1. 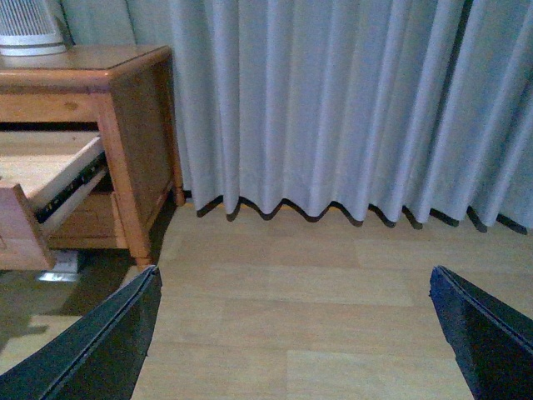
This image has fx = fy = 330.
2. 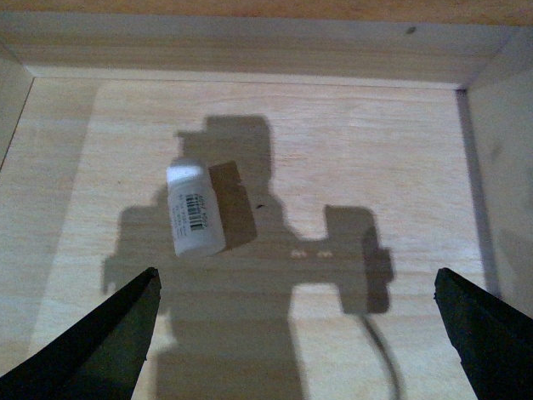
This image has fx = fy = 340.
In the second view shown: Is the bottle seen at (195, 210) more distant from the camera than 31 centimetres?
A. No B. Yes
A
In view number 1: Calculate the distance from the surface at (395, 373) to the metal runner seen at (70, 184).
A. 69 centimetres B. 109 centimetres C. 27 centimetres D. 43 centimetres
A
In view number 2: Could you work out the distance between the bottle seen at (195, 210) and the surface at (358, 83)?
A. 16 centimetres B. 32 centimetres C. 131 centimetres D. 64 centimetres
A
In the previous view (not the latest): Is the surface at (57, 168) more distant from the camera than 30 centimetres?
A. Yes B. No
A
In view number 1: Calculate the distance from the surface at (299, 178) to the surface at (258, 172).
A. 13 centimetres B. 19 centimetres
A
